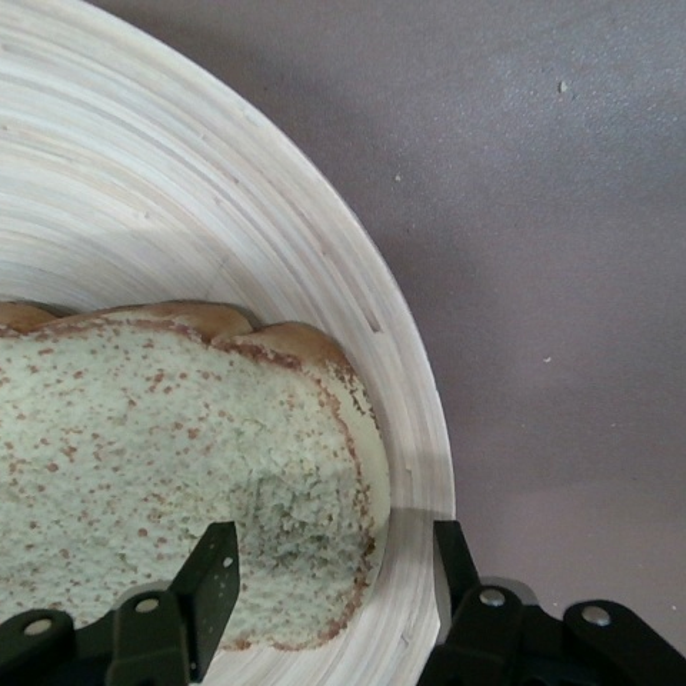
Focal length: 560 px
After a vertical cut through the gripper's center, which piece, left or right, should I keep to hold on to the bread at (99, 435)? left
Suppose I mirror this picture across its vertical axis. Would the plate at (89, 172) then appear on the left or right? right
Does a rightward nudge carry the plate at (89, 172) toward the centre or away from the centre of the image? toward the centre
